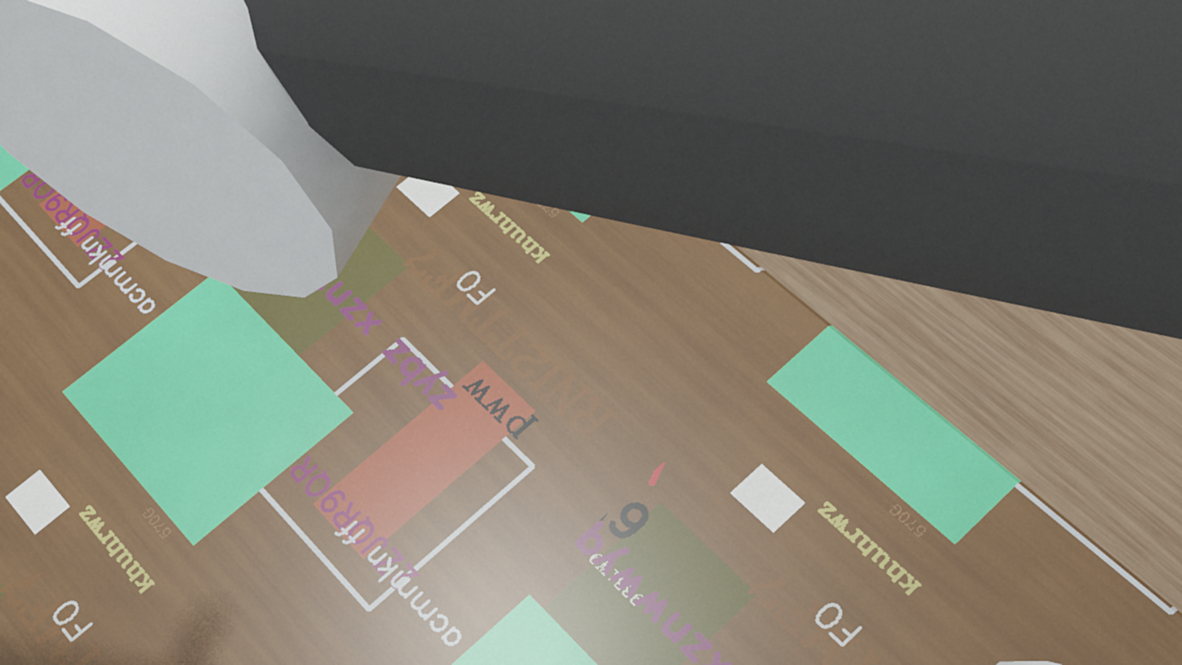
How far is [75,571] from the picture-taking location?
60.6 centimetres

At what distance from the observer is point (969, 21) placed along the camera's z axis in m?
0.157

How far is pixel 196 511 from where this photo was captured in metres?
0.612

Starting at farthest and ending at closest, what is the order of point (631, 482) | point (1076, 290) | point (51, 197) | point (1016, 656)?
point (51, 197) > point (631, 482) > point (1016, 656) > point (1076, 290)

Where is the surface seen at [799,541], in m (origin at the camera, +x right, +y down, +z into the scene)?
(0.072, 0.073, 0.577)

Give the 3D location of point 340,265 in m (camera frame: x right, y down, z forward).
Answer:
(-0.040, -0.011, 0.267)

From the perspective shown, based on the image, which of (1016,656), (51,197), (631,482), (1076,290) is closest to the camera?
(1076,290)

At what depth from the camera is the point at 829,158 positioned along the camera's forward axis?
174 millimetres

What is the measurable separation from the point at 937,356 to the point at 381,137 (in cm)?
119.8

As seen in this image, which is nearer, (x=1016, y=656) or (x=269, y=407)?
(x=1016, y=656)

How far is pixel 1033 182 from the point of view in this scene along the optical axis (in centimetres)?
15.7

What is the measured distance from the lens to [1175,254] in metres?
0.152

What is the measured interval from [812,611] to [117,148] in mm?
357

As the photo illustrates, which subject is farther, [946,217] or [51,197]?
[51,197]

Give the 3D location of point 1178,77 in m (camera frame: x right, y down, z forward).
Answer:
(0.051, -0.022, 0.144)

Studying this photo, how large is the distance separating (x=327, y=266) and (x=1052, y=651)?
360 millimetres

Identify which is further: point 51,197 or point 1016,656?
point 51,197

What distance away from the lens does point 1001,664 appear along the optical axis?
0.416 m

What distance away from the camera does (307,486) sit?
0.611 metres

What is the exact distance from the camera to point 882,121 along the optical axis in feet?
0.546

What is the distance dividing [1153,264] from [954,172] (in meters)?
0.021

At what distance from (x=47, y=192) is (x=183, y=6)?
489mm
